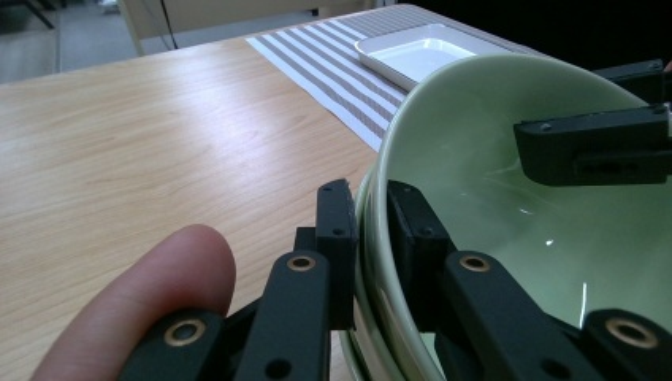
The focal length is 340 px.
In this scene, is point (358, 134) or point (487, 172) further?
point (358, 134)

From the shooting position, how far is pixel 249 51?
45.4 cm

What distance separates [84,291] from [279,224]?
11.9cm

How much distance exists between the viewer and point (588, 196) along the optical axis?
0.407 ft

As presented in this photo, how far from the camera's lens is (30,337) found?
180 millimetres

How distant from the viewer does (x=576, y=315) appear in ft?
0.437

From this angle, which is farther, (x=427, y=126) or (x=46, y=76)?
(x=46, y=76)

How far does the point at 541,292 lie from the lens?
143 millimetres

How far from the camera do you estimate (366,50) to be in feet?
1.398

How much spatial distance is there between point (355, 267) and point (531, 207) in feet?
0.311

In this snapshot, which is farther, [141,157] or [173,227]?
[141,157]

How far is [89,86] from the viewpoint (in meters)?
0.386

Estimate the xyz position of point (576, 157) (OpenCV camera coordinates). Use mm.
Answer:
(64, -8, 90)

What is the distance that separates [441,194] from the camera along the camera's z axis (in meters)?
0.146

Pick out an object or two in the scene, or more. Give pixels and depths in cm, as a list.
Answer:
- green bowl (506, 197): 14.3 cm

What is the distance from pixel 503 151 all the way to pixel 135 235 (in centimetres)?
22.4

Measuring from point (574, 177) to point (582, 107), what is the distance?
0.027m

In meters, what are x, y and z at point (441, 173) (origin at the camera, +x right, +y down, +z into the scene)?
(0.043, -0.006, 0.138)
